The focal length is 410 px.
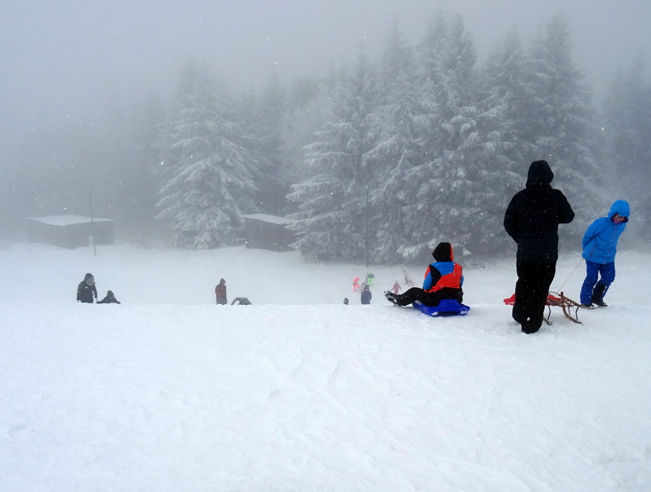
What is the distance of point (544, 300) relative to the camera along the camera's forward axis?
5184 millimetres

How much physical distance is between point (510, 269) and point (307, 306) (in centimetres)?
1592

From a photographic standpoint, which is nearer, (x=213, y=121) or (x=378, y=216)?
(x=378, y=216)

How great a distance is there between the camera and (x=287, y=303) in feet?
62.2

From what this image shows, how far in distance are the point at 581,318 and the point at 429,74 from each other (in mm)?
21441

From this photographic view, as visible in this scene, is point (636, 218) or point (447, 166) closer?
point (447, 166)

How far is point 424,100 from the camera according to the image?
23092 millimetres

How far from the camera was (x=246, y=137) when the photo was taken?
38.3 m

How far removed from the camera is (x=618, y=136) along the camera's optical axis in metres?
32.8

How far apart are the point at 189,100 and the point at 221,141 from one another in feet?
14.7

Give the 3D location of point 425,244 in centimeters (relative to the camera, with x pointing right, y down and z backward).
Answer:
(534, -5, -2207)

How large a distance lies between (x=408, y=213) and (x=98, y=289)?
16335 millimetres

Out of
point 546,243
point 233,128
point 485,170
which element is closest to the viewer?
point 546,243

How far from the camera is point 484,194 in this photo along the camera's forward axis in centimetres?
2169

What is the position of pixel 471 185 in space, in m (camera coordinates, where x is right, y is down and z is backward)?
(7.61, -3.17, -21.70)

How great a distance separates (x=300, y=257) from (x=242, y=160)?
11065mm

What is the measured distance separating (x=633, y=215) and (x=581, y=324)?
101ft

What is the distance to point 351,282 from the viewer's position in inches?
881

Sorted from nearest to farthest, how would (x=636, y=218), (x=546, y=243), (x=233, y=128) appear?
(x=546, y=243)
(x=636, y=218)
(x=233, y=128)

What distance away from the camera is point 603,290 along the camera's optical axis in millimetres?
6525

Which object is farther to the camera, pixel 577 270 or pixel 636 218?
pixel 636 218

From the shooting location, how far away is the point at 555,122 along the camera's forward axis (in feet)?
77.6

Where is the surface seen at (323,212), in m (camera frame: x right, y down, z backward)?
(-0.16, -2.13, -26.55)
